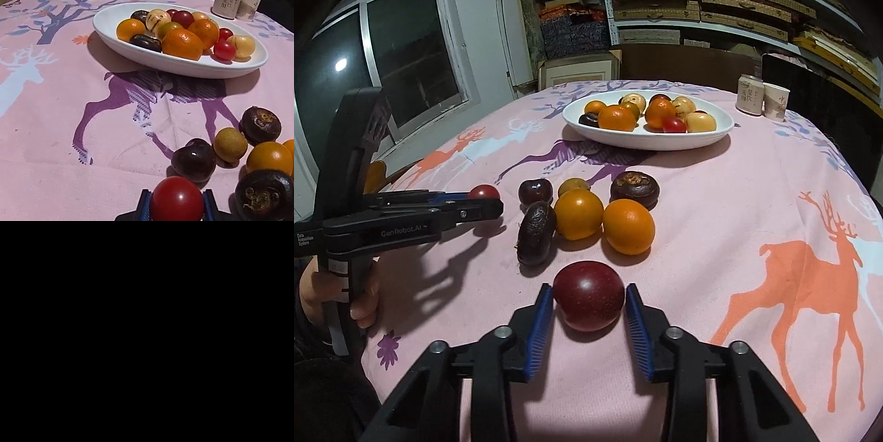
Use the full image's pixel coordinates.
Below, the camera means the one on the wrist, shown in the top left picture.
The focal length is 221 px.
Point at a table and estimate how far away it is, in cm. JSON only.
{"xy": [36, 157], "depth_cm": 14.1}
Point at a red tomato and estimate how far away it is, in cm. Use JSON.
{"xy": [177, 209], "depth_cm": 10.3}
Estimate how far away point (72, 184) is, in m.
0.135
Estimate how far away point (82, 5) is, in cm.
40.1
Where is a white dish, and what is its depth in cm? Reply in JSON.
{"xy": [143, 55], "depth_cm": 20.4}
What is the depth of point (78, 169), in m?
0.144
